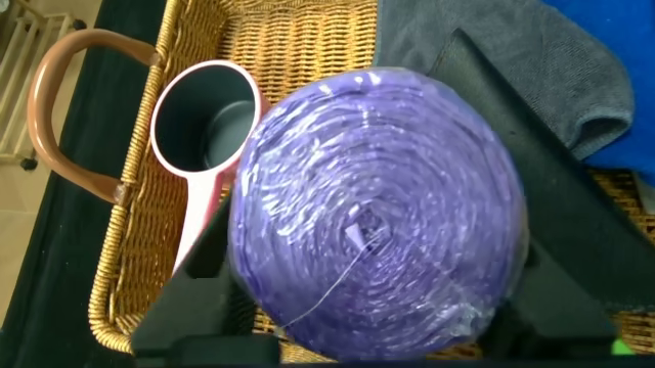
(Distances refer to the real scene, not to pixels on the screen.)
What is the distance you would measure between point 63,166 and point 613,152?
0.979 ft

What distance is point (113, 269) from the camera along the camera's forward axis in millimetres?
219

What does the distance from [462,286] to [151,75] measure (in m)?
0.261

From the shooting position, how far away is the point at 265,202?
7.3cm

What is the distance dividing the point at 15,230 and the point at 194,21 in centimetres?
172.6

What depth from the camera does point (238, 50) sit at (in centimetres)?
31.9

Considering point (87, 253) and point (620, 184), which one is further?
point (87, 253)

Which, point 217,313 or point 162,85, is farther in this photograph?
point 162,85

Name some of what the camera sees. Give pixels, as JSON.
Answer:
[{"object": "purple film-wrapped roll", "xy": [377, 209]}]

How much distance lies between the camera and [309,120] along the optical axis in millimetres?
74

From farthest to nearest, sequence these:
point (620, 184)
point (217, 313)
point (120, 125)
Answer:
1. point (120, 125)
2. point (620, 184)
3. point (217, 313)

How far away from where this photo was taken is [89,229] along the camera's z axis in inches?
12.40

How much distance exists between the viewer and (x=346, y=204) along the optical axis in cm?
7.1

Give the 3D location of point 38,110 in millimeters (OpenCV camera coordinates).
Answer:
(-163, -41, 189)

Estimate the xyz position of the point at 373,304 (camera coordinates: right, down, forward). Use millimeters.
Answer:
(11, 26, 71)

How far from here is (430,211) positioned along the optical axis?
70 millimetres

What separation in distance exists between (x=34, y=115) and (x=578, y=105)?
0.299 meters

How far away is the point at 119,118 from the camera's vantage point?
340mm
